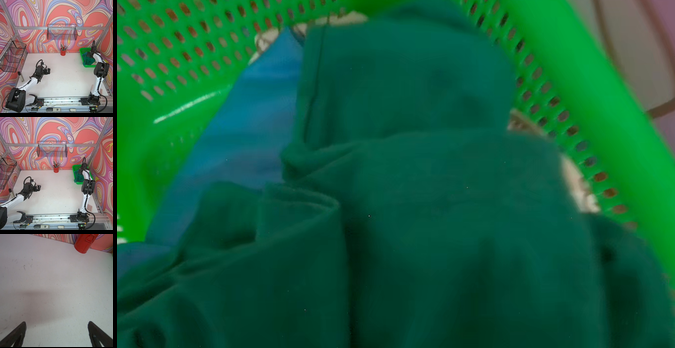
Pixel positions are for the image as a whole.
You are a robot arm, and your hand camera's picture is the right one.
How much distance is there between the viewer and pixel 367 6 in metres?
0.219

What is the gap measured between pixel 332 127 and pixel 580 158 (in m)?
0.110

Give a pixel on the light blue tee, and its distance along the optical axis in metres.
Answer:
[248, 136], 0.187 metres

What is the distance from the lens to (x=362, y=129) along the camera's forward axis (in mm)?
145

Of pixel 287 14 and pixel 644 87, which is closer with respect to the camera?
pixel 644 87

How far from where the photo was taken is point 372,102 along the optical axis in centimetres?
14.7

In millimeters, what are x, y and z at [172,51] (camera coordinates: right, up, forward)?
(-126, 65, 190)

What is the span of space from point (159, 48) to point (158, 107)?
3.7 centimetres

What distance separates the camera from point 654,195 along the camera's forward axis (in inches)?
5.06

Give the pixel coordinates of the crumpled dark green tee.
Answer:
(427, 249)

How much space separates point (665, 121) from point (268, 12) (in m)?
0.217

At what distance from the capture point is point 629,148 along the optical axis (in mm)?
131

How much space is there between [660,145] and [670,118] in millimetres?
36

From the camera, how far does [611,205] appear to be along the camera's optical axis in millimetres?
142

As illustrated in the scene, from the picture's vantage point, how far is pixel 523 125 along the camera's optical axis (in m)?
0.163

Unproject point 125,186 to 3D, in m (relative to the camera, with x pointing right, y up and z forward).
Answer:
(-0.161, -0.007, 0.200)

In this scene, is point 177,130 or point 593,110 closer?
point 593,110

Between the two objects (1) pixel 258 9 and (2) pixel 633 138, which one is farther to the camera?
(1) pixel 258 9

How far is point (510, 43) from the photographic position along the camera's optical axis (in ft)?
0.526
